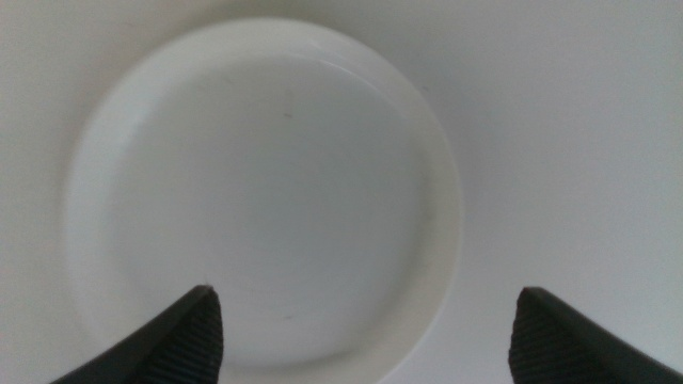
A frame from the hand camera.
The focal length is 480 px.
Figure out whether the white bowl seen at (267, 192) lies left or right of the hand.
The white bowl seen at (267, 192)? left.
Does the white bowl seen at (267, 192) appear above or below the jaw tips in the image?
In the image, the white bowl seen at (267, 192) is above the jaw tips.
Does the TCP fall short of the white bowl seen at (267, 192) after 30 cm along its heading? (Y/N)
N
